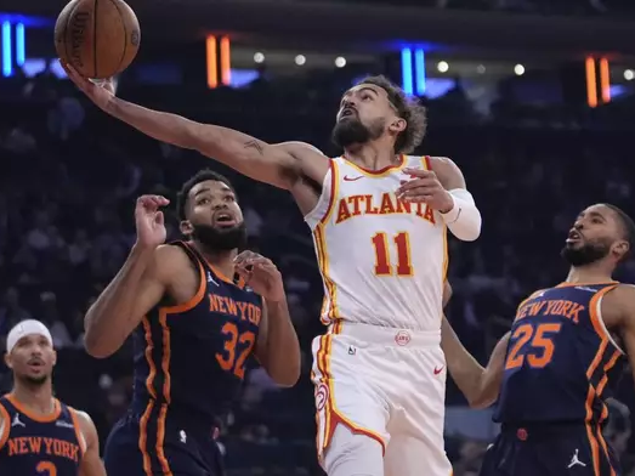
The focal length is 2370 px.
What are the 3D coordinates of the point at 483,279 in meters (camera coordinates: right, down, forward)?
(2.12, 0.53, 30.13)

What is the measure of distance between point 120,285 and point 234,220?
1074 mm

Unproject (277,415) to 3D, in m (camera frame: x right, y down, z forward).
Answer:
(-0.39, 1.72, 22.97)

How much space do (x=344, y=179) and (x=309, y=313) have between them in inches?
695

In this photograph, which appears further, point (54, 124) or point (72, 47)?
point (54, 124)

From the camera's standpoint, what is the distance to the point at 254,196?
101 ft

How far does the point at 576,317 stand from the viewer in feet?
36.1

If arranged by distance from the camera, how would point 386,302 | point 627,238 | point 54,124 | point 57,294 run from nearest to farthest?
point 386,302, point 627,238, point 57,294, point 54,124

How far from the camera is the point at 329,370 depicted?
30.4 feet

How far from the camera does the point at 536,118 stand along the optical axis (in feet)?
113

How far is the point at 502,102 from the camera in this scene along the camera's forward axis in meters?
35.3

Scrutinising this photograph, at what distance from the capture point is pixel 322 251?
9.72 meters

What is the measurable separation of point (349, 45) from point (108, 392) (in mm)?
14243

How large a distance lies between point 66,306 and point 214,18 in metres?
8.88

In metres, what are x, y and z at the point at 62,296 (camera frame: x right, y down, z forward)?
(-2.74, 0.63, 25.49)

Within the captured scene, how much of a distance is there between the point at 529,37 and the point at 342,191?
25.6 meters

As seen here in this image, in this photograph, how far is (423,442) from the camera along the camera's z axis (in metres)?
9.24

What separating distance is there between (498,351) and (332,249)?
226 centimetres

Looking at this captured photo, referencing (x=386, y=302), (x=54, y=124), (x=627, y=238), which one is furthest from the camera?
(x=54, y=124)

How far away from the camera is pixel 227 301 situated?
10370 millimetres

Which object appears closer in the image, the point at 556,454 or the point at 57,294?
the point at 556,454

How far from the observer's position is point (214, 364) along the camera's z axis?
10106 mm

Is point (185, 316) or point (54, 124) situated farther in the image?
point (54, 124)
